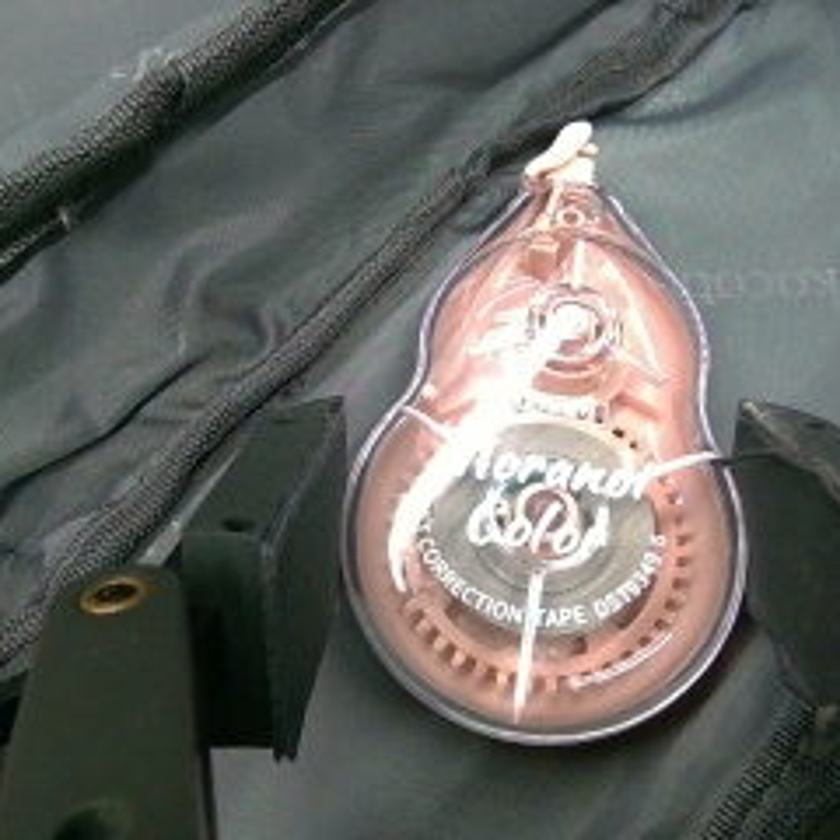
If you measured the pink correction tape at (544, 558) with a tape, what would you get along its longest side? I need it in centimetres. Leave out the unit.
6.5

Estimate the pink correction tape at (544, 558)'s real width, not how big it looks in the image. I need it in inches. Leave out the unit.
1.7

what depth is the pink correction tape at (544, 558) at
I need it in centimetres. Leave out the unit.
8.6

